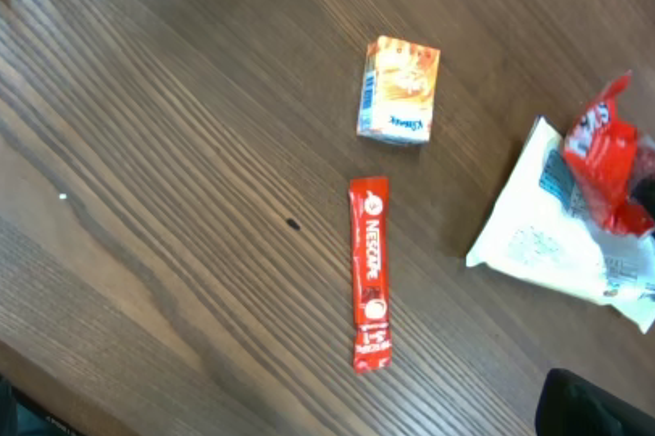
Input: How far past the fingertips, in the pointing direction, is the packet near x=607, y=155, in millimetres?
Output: Approximately 309 millimetres
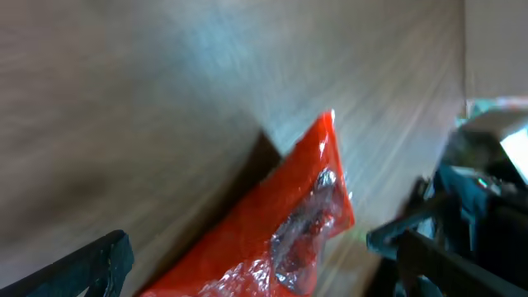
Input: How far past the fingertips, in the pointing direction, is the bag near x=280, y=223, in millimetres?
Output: Approximately 40 millimetres
